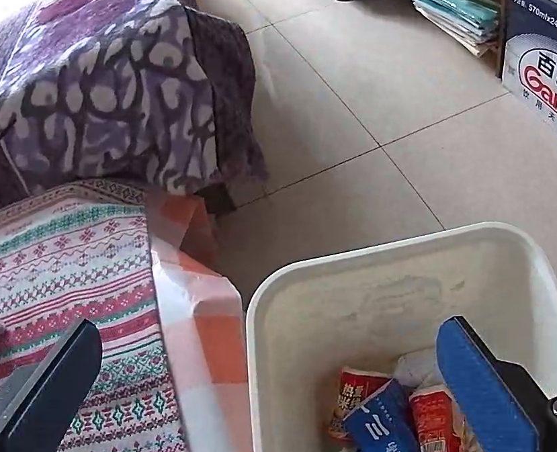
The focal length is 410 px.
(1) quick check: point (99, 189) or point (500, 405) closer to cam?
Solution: point (500, 405)
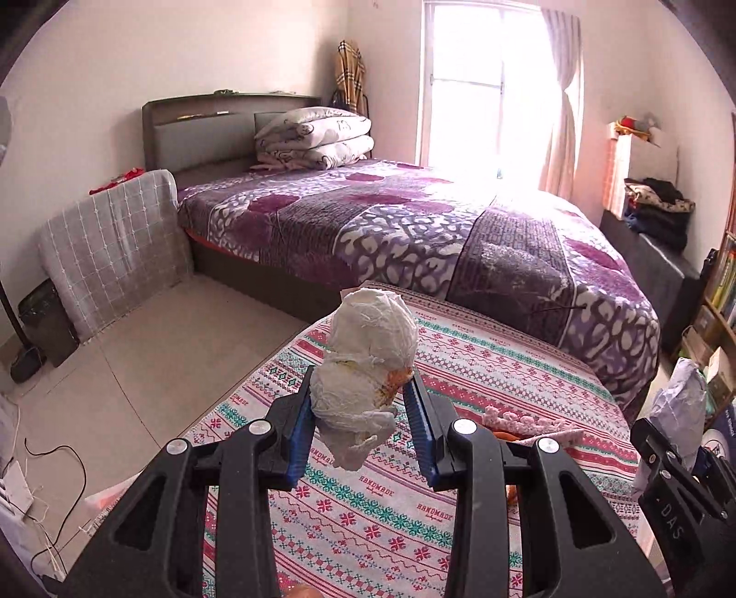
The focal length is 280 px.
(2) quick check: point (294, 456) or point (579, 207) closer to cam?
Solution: point (294, 456)
